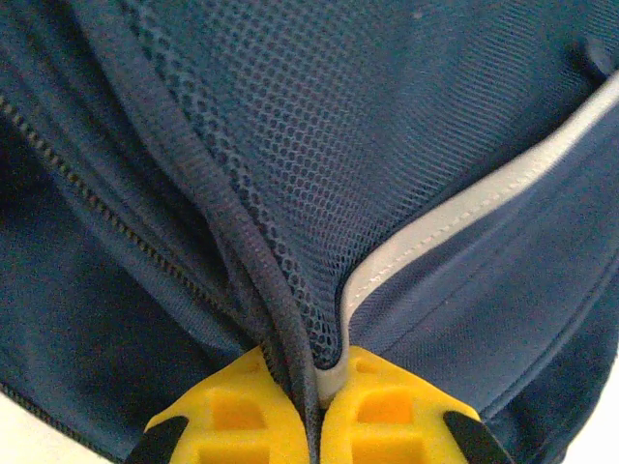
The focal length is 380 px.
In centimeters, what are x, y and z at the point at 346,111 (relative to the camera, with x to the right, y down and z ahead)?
(0.8, -2.7, 8.6)

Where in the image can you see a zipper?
[77,188]

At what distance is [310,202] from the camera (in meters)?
0.082

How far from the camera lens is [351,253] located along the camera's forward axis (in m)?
0.091

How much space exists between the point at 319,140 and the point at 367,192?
0.80 inches

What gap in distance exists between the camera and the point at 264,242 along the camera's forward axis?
0.066 metres

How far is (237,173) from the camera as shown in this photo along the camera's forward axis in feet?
0.206

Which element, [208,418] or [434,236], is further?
[434,236]

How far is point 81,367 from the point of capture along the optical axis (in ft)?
0.377

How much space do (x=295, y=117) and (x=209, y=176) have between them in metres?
0.025

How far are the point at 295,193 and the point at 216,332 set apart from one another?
40 mm

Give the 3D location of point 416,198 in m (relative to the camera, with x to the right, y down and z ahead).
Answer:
(0.030, -0.009, 0.106)

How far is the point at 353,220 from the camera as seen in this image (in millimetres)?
92

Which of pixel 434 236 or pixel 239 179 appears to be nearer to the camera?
pixel 239 179

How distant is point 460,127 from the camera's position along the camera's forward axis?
11.4 cm

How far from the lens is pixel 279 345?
0.244ft
